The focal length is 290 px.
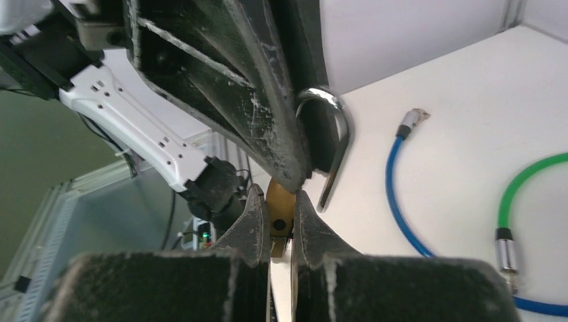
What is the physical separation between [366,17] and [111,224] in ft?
2.423

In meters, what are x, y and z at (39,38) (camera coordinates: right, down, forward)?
(-0.287, -0.142, 0.332)

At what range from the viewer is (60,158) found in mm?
828

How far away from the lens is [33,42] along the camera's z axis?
0.328 m

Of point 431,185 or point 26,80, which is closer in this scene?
point 26,80

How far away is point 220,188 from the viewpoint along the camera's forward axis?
44.4cm

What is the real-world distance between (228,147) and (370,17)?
44.1 cm

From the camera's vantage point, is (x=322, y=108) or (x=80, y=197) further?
(x=80, y=197)

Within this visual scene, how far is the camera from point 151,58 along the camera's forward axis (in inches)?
4.35

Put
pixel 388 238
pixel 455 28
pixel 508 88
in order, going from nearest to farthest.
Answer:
pixel 388 238, pixel 508 88, pixel 455 28

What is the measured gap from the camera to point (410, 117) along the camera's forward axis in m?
0.556

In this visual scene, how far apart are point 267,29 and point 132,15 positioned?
0.052 meters

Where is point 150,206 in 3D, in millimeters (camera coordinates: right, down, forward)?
(-304, 100, 643)

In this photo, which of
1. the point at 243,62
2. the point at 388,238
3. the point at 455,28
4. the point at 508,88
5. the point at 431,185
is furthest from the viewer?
the point at 455,28

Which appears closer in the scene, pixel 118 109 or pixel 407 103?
pixel 118 109

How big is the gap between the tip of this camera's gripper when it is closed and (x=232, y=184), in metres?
0.319

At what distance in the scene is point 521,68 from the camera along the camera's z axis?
0.582 meters

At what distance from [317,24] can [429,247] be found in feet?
1.324

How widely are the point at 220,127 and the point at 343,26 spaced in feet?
2.098

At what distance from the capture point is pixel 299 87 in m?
0.098

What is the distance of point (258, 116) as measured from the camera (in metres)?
0.094

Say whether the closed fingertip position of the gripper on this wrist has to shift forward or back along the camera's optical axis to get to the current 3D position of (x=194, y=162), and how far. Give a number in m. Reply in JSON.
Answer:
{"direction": "forward", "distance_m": 0.277}

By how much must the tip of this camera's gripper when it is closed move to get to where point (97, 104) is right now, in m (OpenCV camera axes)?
(-0.240, -0.090, 0.216)

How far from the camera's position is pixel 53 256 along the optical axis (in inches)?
24.58

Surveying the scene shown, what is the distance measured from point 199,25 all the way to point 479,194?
0.479 m

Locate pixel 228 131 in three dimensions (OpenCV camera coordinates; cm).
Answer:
(-2.1, -1.1, 10.5)

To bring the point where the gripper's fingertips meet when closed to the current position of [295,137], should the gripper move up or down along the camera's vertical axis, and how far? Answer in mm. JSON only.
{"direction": "up", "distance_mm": 24}
